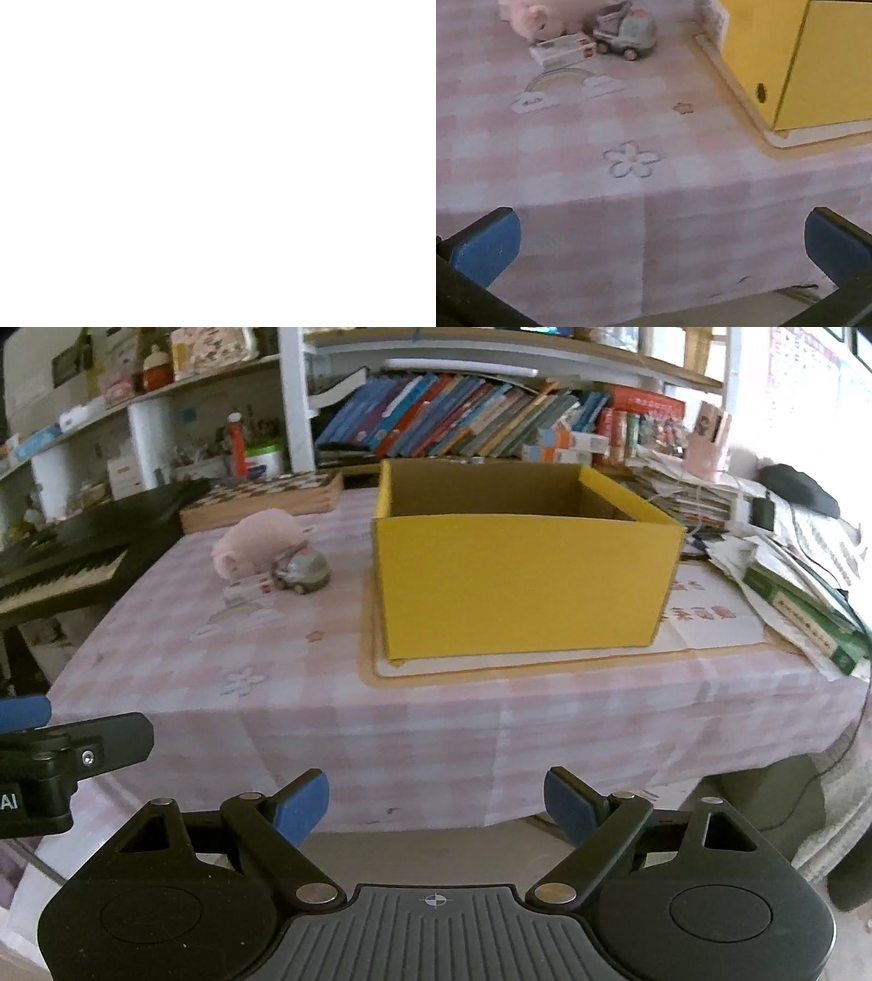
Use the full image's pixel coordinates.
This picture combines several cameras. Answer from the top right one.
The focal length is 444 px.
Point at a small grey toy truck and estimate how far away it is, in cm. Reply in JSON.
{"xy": [628, 32], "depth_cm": 41.0}
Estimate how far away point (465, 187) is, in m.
0.278
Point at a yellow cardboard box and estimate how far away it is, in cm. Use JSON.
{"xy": [848, 44], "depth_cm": 31.5}
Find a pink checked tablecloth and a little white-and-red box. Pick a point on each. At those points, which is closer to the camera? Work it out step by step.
Pink checked tablecloth: pixel (571, 138), depth ≈ 32.9 cm
Little white-and-red box: pixel (563, 48), depth ≈ 40.4 cm
Compare the depths: 32.9 < 40.4
Closer: pink checked tablecloth
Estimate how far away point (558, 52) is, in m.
0.398
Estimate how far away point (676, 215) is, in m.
0.312
